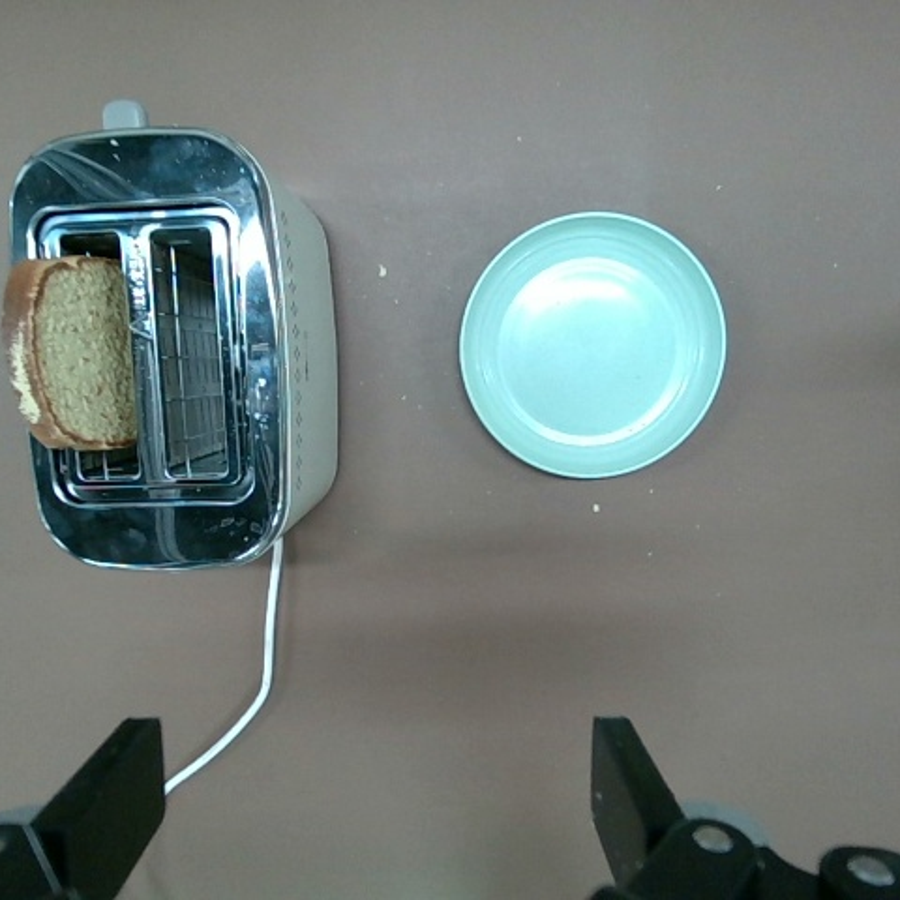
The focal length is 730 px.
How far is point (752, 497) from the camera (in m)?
0.579
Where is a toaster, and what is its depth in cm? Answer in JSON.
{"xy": [222, 254], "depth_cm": 39.5}
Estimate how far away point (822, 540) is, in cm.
58.0
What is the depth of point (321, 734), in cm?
62.5
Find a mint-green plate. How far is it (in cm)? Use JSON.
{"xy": [593, 327], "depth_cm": 56.1}
